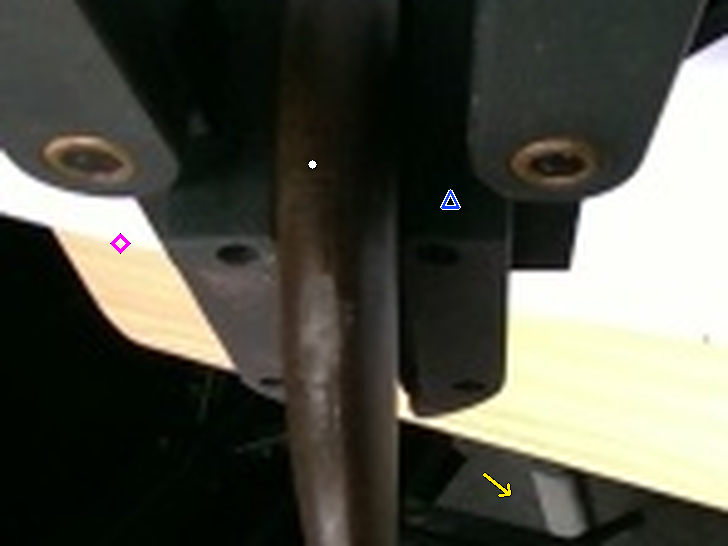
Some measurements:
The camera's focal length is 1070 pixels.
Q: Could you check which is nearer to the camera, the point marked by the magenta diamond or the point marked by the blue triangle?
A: The point marked by the blue triangle
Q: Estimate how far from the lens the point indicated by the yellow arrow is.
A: 1642mm
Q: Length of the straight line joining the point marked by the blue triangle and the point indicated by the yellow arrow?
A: 1608mm
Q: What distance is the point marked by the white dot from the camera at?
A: 78mm
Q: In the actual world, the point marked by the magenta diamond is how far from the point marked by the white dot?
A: 459mm
